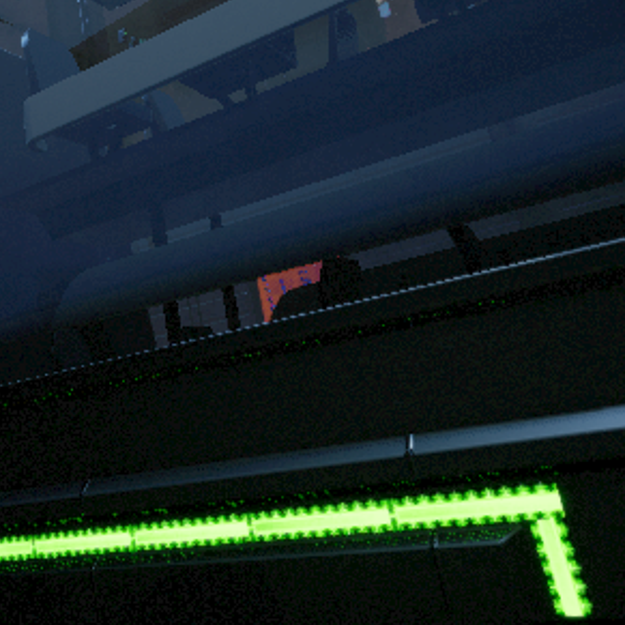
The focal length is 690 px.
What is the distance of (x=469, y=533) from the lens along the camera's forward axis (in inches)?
88.1

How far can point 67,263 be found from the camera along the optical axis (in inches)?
199

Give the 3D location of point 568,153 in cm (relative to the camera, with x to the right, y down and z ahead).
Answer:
(82, -53, 228)

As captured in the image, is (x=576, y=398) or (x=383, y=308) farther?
(x=383, y=308)

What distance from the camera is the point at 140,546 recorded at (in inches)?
104

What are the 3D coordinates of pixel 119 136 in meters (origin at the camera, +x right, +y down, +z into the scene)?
(-1.08, -0.98, 3.64)

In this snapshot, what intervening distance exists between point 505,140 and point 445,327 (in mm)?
674

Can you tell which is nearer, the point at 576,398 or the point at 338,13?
the point at 576,398

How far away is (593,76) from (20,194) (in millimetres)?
3107

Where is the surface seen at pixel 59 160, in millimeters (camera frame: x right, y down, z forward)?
(-2022, -1206, 5161)

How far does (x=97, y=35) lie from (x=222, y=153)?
59.8 ft

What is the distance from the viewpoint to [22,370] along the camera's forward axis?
14.7 feet

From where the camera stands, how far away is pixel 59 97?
3.18 metres

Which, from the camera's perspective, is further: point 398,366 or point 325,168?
point 325,168

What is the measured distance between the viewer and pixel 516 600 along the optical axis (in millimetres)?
2177

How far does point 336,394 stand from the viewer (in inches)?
94.0

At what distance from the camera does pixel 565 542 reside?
83.5 inches

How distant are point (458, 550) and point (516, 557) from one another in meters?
0.15

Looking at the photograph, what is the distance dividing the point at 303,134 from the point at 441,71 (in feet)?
2.46

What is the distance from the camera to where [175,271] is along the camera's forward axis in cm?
286

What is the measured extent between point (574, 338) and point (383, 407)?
61 cm

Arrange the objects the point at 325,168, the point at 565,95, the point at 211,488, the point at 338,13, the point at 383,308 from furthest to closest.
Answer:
the point at 338,13, the point at 325,168, the point at 565,95, the point at 211,488, the point at 383,308

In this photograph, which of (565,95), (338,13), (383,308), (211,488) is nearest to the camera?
(383,308)
